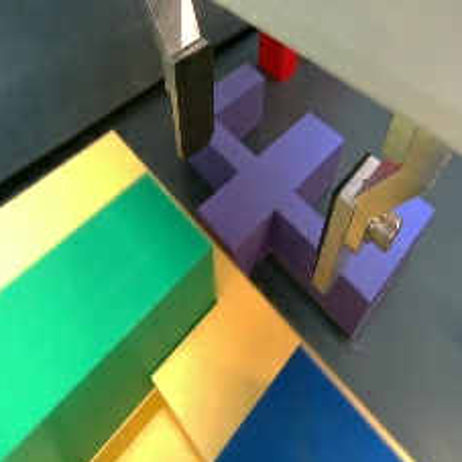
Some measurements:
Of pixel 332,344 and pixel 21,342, pixel 332,344 is lower.
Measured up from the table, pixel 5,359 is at 8 cm.
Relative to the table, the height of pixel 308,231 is 3 cm.
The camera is 16 cm above the table.
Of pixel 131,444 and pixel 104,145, pixel 104,145 is higher.
